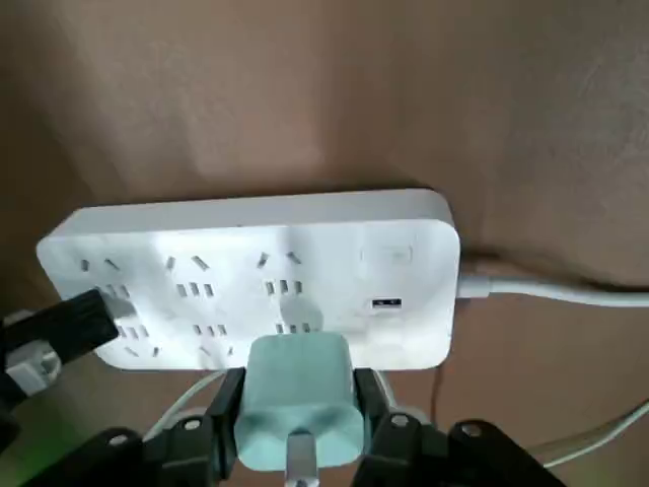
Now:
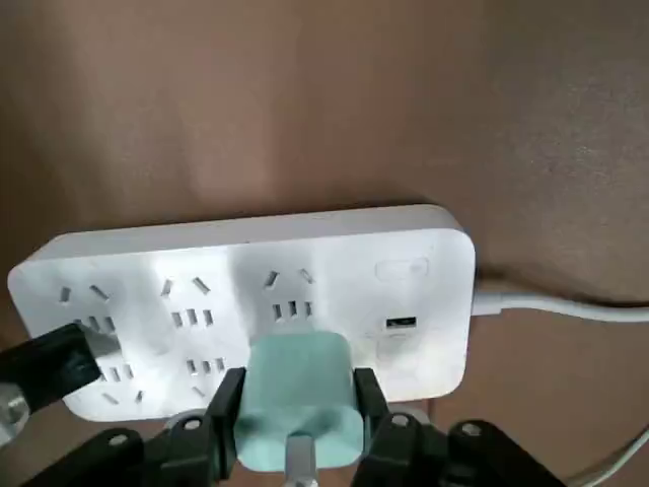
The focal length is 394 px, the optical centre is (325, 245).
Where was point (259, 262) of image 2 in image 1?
[251, 244]
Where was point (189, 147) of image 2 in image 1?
[187, 131]
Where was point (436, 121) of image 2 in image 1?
[430, 106]
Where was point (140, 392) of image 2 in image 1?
[156, 348]
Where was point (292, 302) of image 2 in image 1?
[283, 281]
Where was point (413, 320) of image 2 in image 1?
[398, 301]
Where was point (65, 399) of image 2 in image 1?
[94, 351]
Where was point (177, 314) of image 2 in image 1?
[182, 286]
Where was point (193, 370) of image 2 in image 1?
[199, 333]
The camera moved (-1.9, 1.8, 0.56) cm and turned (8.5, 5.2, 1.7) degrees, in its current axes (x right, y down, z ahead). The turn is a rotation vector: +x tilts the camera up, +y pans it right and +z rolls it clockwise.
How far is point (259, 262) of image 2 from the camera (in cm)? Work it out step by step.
Same point in image 1: (251, 244)
Lens distortion: small
Without the rotation = (251, 244) rotated by (-8.5, -5.2, -1.7) degrees = (213, 306)
Parallax in x = 213 - 259 = -46 px
Pixels from centre = 213 - 325 = -112 px
Depth = (focal length × move right - pixels from centre × move ahead) / parallax = (394 × (-1.9) - (-112) × 0.56) / (-46) = (-748.6 - (-62.72)) / (-46) = -685.88 / (-46) = 14.9 cm
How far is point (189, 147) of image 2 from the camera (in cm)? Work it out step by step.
Same point in image 1: (187, 131)
Lens distortion: small
Without the rotation = (187, 131) rotated by (-8.5, -5.2, -1.7) degrees = (148, 194)
Parallax in y = 194 - 147 = 47 px
Pixels from centre = 194 - 245 = -51 px
Depth = (focal length × move down - pixels from centre × move ahead) / parallax = (394 × 1.8 - (-51) × 0.56) / 47 = (709.2 - (-28.56)) / 47 = 737.76 / 47 = 15.7 cm
